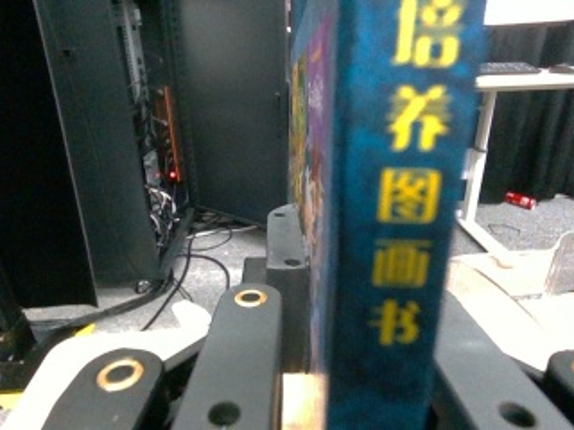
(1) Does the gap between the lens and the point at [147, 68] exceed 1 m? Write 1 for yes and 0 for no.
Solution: 1
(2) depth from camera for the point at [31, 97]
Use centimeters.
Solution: roughly 98.8 cm
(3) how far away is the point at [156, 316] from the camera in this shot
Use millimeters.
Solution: roughly 1401 mm
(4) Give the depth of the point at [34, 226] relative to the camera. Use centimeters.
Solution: roughly 113.2 cm
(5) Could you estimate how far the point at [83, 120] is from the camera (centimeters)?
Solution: roughly 120.8 cm
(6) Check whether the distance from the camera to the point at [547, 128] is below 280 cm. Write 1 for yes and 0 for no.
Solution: 1
